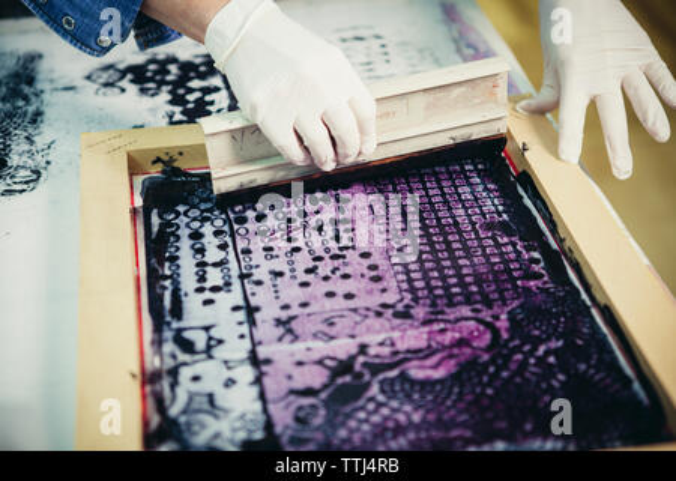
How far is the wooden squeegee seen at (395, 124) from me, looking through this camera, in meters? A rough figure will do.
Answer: 0.73 meters
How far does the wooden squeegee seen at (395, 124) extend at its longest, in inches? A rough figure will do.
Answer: 11 inches
